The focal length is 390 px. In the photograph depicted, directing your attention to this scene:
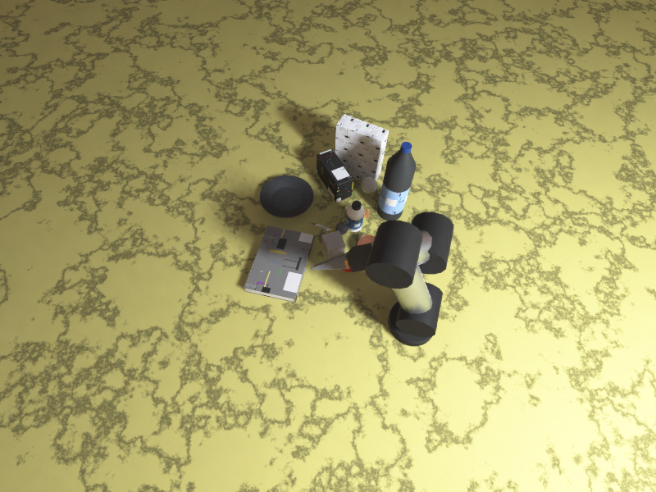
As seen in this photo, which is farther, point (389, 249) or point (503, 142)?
point (503, 142)

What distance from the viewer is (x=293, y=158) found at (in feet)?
4.865

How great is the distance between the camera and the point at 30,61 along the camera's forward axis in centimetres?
175.8

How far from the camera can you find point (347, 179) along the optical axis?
1311mm

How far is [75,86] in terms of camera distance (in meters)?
1.674

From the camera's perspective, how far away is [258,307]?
1170 mm

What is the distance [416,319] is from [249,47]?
1.536 meters

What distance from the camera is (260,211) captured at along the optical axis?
4.440ft

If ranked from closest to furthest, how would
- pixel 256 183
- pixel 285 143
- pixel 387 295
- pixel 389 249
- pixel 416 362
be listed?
pixel 389 249
pixel 416 362
pixel 387 295
pixel 256 183
pixel 285 143

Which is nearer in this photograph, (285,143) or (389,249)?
(389,249)

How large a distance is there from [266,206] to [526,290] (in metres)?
0.884

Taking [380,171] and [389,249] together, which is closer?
[389,249]

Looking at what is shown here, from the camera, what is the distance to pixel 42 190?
138.2cm

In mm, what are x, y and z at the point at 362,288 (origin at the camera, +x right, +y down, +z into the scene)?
(108, 131, 1209)

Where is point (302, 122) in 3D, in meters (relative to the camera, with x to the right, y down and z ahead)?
(-0.105, -0.502, 1.585)

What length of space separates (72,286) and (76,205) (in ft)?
1.053

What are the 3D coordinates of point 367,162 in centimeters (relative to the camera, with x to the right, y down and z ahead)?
(13.7, -28.7, 134.3)

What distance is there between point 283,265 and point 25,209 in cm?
92.9

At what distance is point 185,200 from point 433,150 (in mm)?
948

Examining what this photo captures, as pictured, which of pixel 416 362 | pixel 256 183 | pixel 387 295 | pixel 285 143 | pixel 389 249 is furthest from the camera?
pixel 285 143

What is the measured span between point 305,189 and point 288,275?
13.81 inches

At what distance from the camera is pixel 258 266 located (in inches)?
47.70

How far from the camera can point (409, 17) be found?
199.9 cm
